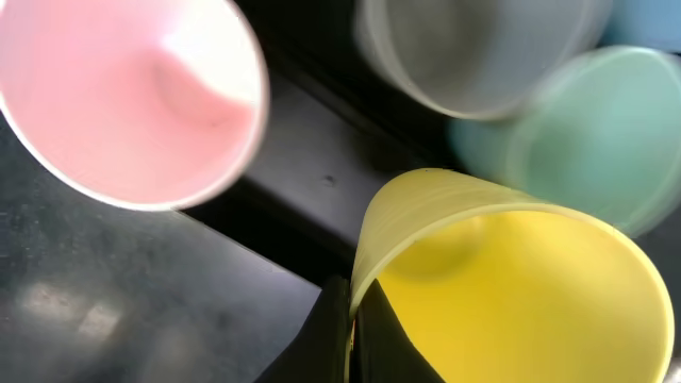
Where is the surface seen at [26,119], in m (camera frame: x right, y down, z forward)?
(-0.097, -0.023, 0.108)

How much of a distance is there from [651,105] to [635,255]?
0.095 m

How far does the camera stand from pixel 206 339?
0.233 m

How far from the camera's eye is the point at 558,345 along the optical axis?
0.366ft

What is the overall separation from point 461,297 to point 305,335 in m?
0.103

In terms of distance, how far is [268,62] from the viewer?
189 mm

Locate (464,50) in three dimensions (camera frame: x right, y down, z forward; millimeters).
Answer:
(75, -82, 197)

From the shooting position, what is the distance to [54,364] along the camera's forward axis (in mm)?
221

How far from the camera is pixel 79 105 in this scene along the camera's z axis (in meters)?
0.127

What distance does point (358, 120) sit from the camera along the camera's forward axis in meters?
0.205

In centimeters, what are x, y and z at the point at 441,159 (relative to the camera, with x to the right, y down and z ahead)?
(6.9, -2.1, 22.0)

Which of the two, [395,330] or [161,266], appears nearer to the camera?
[395,330]

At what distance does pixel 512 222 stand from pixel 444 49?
11.1 centimetres

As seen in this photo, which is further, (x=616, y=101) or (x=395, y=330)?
(x=616, y=101)

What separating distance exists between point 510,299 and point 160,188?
13.9 centimetres

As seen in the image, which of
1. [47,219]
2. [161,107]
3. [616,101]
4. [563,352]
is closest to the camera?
[563,352]

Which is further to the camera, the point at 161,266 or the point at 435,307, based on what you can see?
the point at 161,266

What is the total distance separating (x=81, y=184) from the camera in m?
0.110

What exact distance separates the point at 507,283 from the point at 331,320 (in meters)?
0.098

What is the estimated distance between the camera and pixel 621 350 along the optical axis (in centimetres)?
9.7

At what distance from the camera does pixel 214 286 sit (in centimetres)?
22.3

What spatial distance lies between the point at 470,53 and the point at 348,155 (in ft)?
0.299

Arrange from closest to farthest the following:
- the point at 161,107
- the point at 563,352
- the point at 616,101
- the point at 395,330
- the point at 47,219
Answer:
1. the point at 395,330
2. the point at 563,352
3. the point at 616,101
4. the point at 161,107
5. the point at 47,219
